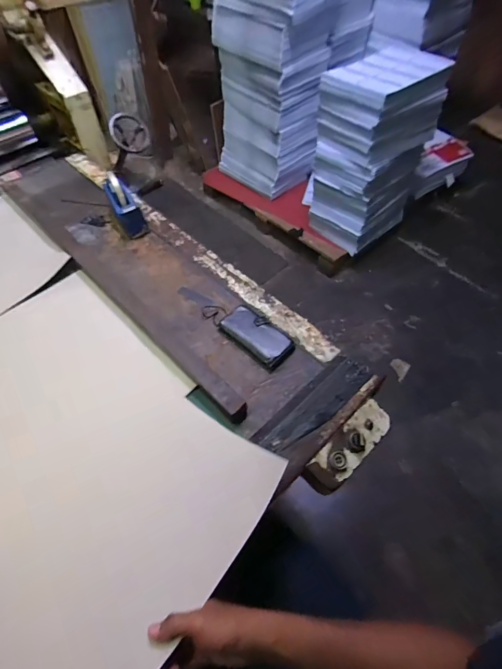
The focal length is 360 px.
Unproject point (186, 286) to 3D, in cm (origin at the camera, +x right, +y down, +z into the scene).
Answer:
(-15.2, -11.4, 85.4)

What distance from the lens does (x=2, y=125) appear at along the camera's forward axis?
1158mm

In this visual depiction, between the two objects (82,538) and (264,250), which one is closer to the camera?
(82,538)

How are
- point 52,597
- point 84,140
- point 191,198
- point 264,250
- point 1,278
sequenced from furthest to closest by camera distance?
1. point 191,198
2. point 264,250
3. point 84,140
4. point 1,278
5. point 52,597

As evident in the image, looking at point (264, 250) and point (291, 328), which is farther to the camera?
point (264, 250)

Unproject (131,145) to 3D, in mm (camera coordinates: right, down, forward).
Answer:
(-403, -638, 1217)

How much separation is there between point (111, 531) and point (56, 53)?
1325 millimetres

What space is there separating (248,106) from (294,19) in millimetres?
516

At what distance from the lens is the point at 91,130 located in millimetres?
1189

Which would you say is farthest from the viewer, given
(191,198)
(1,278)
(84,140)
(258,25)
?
(191,198)

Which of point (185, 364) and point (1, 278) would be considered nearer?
point (185, 364)

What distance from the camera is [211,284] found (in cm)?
86.2

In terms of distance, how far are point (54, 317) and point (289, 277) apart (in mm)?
1502

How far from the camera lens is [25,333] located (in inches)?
33.38

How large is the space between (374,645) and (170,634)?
227 mm

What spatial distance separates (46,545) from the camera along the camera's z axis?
63.4 cm

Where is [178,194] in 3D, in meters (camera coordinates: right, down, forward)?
(-0.520, -1.005, 2.593)

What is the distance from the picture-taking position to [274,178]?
6.938ft

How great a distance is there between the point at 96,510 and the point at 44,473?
0.392 ft

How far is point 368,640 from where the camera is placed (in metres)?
0.39

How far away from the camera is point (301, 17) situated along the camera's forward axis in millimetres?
1526

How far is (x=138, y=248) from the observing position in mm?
943

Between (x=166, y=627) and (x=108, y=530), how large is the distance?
0.31 meters
